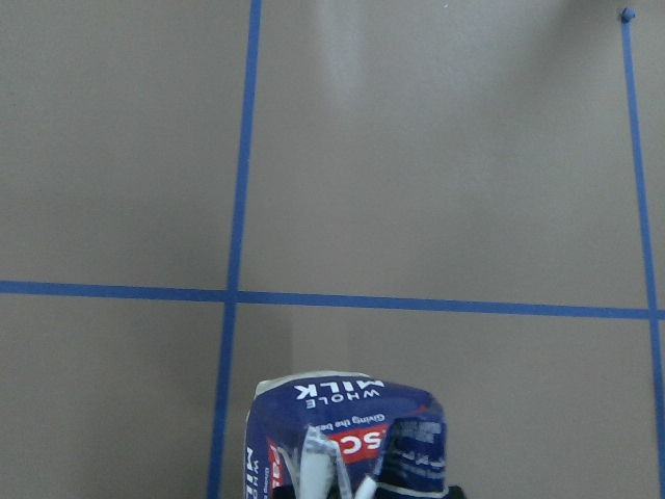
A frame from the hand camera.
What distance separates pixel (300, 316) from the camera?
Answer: Around 0.416 meters.
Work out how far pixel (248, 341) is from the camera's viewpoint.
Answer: Around 0.406 meters.
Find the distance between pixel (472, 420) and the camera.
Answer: Around 0.421 meters.
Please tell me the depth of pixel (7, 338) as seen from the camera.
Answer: Around 0.378 meters.
